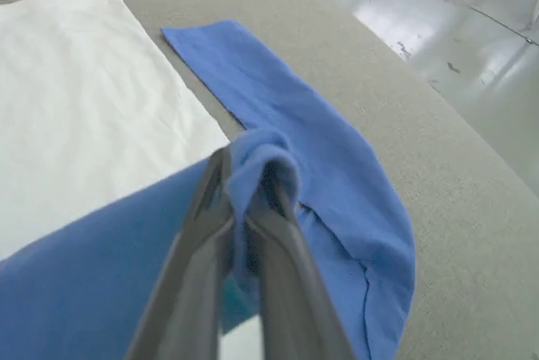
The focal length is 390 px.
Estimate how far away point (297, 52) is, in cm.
44.6
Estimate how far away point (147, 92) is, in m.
0.317
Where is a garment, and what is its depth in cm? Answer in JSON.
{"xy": [352, 215], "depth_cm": 28.7}
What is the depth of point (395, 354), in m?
0.243
